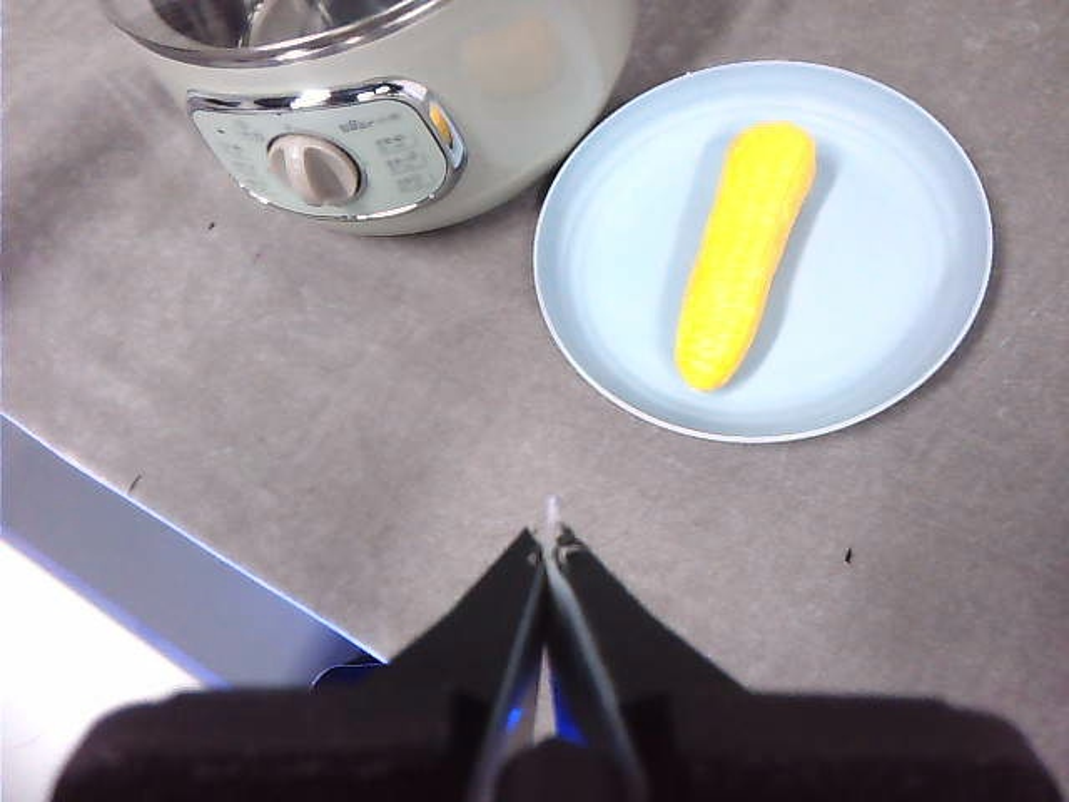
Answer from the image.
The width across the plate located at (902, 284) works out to 8.0 inches.
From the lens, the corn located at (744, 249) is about 13.0 inches away.
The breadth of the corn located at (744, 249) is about 1.4 inches.
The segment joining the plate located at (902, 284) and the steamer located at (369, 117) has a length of 9.7 inches.
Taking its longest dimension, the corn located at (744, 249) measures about 5.2 inches.
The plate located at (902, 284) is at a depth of 13.6 inches.
